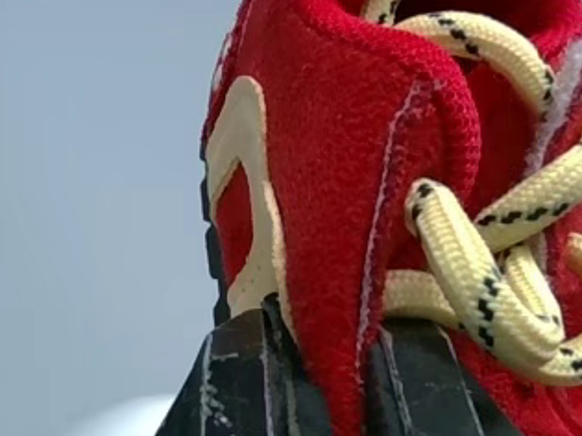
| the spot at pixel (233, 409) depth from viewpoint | 6.7 centimetres. |
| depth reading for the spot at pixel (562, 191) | 8.5 centimetres. |
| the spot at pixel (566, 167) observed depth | 8.6 centimetres. |
